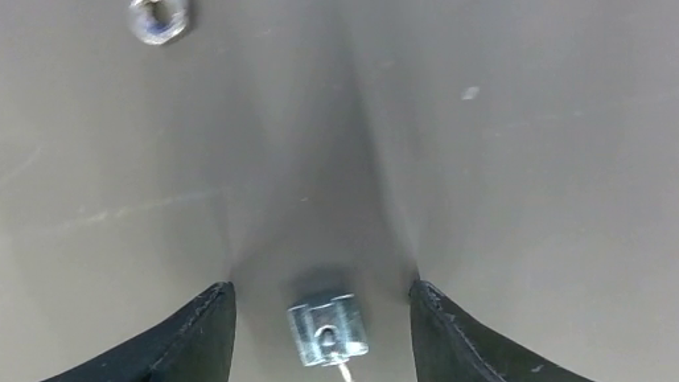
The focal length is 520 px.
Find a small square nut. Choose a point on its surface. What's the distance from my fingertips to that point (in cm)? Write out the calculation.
Where the fingertips would meet: at (320, 294), depth ≈ 14.9 cm
Small square nut: at (328, 331), depth ≈ 15.4 cm
Forward = object depth − fingertip depth = 15.4 − 14.9 = 0.5 cm
Right of the fingertips ≈ 0.2 cm
Down from the fingertips ≈ 1.2 cm
Straight-line distance = √(forward² + right² + down²) = √(0.5² + 0.2² + 1.2²) = 1.3 cm
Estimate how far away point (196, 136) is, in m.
0.139
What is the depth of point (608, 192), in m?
0.139
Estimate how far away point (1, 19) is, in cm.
13.2
